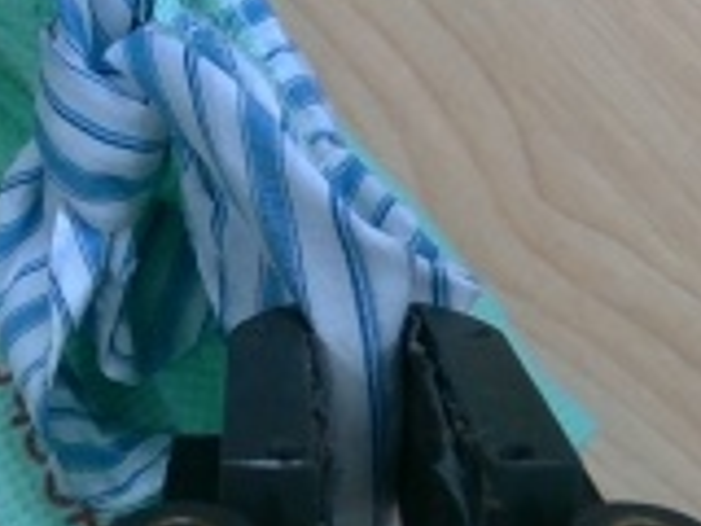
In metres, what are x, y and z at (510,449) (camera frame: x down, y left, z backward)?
(0.015, -0.013, -0.076)

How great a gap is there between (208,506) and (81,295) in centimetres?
4.0

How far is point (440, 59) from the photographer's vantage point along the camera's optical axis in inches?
8.20

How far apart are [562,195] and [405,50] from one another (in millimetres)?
45

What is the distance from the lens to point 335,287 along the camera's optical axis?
9.4 centimetres

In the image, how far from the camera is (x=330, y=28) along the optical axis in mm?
206

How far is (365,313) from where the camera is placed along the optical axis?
0.312ft

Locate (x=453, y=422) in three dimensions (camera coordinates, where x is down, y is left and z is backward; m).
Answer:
(0.014, -0.009, -0.082)

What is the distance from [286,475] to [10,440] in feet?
0.318

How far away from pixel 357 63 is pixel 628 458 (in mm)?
96

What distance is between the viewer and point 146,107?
0.094 m

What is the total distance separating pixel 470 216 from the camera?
0.193m

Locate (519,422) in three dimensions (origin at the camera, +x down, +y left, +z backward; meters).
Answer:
(0.013, -0.014, -0.080)

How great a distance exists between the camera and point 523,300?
18.7 centimetres

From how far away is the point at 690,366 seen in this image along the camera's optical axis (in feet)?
0.620

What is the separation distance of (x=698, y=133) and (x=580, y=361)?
64 mm

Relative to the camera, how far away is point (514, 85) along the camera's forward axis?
0.209 metres

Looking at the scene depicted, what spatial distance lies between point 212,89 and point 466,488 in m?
0.043
